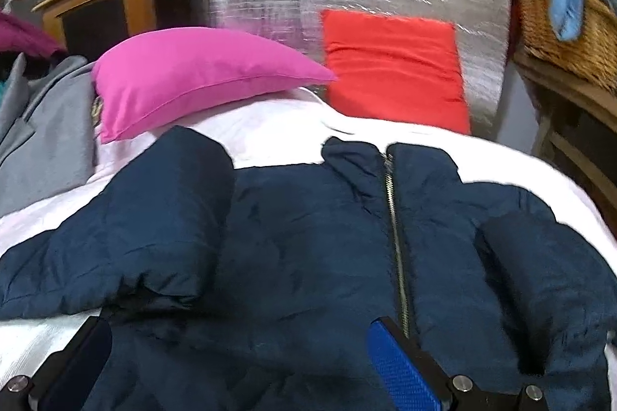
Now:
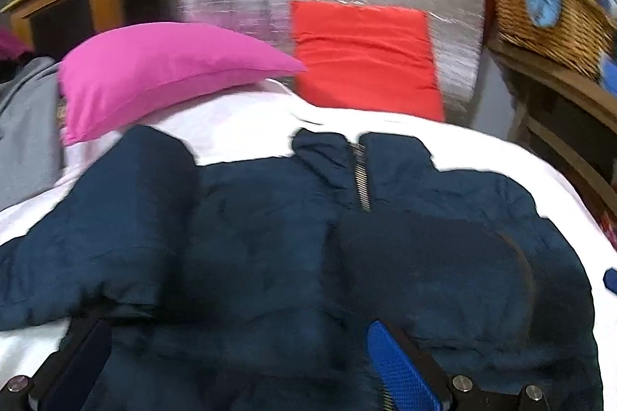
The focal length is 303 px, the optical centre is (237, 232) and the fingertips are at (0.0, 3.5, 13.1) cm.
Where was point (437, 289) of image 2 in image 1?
[460, 297]
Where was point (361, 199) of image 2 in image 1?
[390, 208]
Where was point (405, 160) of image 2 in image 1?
[432, 171]
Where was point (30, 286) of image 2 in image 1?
[64, 276]
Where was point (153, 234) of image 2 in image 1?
[194, 230]
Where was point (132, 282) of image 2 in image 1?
[173, 274]
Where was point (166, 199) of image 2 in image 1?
[206, 198]
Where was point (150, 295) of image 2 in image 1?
[191, 288]
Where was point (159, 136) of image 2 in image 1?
[199, 138]
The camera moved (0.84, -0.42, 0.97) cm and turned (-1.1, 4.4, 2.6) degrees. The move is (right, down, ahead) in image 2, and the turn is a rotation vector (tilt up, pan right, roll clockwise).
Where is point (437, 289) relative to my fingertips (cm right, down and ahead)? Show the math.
Same point in image 1: (460, 297)
Lens distortion: too large to triangulate
Depth by eye ≈ 15.7 cm
Right of the camera ≈ 12.6 cm
Down from the camera ≈ 3.6 cm
Offset = (right, down, depth) - fingertips = (12.6, 3.6, 15.7) - (0.0, 3.5, 13.1) = (12.6, 0.1, 2.6) cm
Between the fingers? no
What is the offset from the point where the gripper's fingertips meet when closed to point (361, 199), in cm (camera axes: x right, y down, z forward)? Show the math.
Same point in image 1: (390, 208)
Lens distortion: too large to triangulate
Depth by eye ≈ 28.5 cm
Right of the camera ≈ 12.5 cm
Down from the camera ≈ -3.4 cm
Offset = (right, down, depth) - fingertips = (12.5, -3.4, 28.5) - (0.0, 3.5, 13.1) = (12.5, -6.9, 15.4) cm
Between the fingers? no
